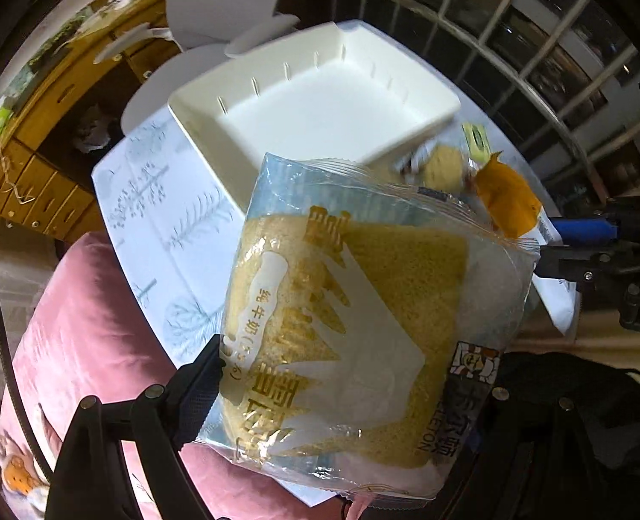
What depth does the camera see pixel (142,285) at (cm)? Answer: 31.2 cm
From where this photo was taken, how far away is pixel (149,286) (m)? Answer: 0.313 m
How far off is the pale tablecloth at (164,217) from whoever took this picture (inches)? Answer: 13.1 in
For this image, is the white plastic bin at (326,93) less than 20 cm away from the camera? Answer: Nope
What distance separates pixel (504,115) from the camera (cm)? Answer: 46.4 cm
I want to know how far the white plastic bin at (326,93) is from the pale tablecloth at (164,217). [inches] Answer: 12.7 in
